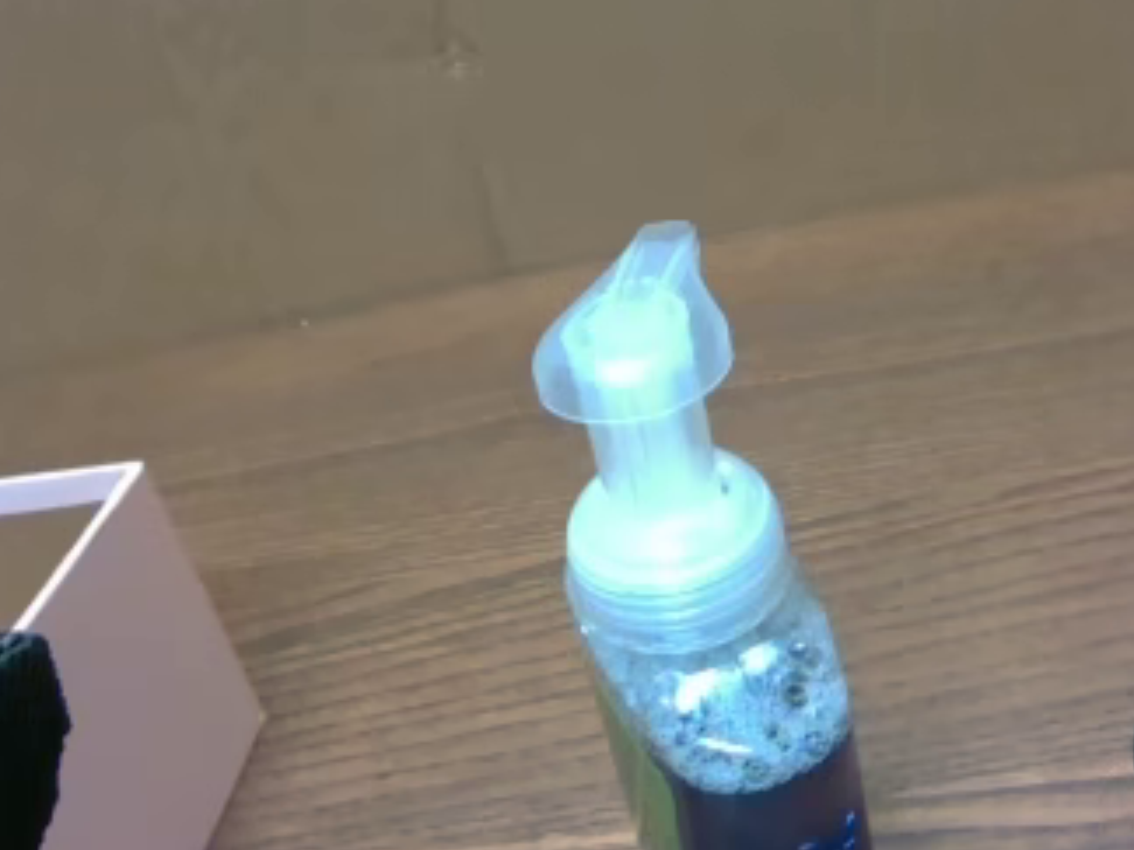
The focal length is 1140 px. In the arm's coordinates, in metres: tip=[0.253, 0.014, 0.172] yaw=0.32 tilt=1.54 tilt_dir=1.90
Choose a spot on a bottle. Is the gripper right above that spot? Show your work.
Bottle: pixel (698, 659)
Going straight down, the gripper lands: below the picture
Offset right in the picture ≈ 0.002 m
Offset up in the picture ≈ 0.078 m
Picture right, in the arm's axes = (cos(yaw), sin(yaw)) = (cos(0.32), sin(0.32)) = (0.949, 0.315)
Picture up, in the arm's axes = (-sin(yaw), cos(yaw)) = (-0.315, 0.949)
Move = offset right * picture right + offset up * picture up = 0.002 * (0.949, 0.315) + 0.078 * (-0.315, 0.949) = (-0.023, 0.075) m
Target = tip + move = (0.253, 0.014) + (-0.023, 0.075) = (0.230, 0.089) m
Distance to move = sqrt((-0.023)^2 + 0.075^2) = 0.078 m
Lined up (within 0.02 m)? 0.078 >= 0.02, so no
